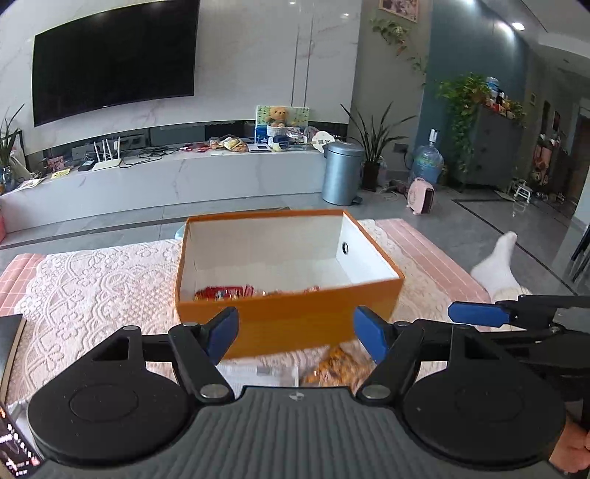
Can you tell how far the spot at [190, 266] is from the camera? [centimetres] 43
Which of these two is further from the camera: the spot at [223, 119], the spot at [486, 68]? spot at [486, 68]
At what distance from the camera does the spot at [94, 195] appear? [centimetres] 139
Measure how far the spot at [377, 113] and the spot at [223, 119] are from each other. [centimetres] 124
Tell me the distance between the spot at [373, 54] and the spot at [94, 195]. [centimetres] 228
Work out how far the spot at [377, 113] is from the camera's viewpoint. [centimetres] 203
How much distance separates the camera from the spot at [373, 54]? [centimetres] 174
